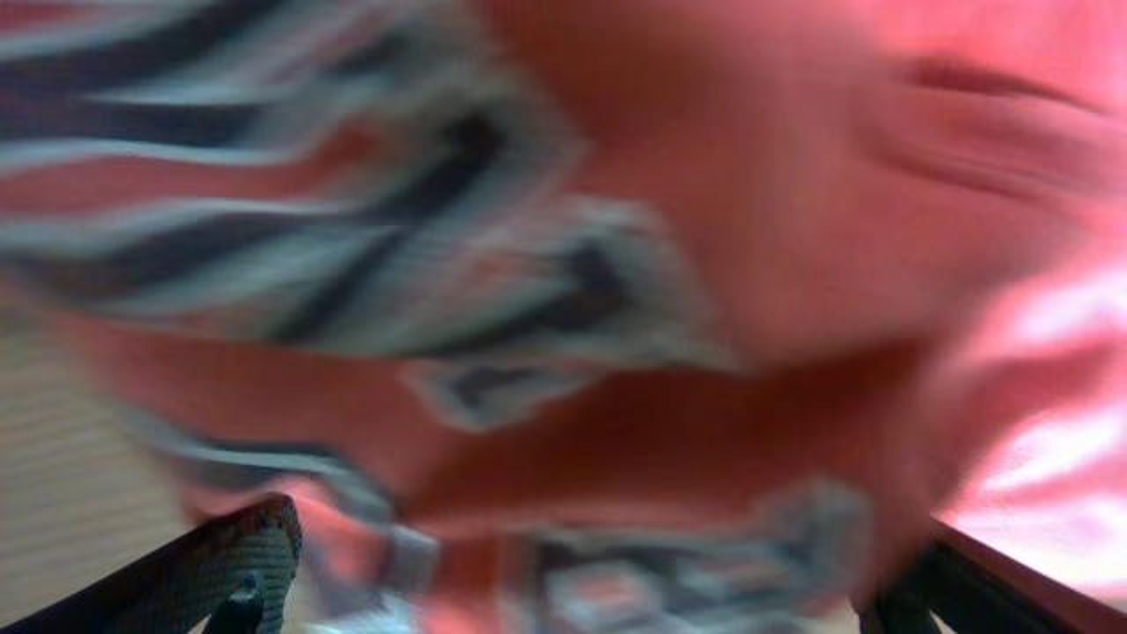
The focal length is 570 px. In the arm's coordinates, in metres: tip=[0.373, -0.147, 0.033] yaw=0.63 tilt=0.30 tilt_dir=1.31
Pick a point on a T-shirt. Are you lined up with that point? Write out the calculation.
T-shirt: pixel (604, 284)
Going straight down, the gripper lands at: (522, 414)
Gap right in the picture ≈ 0.019 m
Gap up in the picture ≈ 0.031 m
Picture right, in the arm's axes = (cos(yaw), sin(yaw)) = (cos(0.63), sin(0.63)) = (0.808, 0.589)
Picture up, in the arm's axes = (-sin(yaw), cos(yaw)) = (-0.589, 0.808)
Move = gap right × picture right + gap up × picture up = 0.019 × (0.808, 0.589) + 0.031 × (-0.589, 0.808) = (-0.003, 0.036) m
Target = tip + move = (0.373, -0.147) + (-0.003, 0.036) = (0.370, -0.111) m
Distance to move = √((-0.003)² + 0.036²) = 0.036 m
Lined up (within 0.02 m)? 0.036 ≥ 0.02, so no
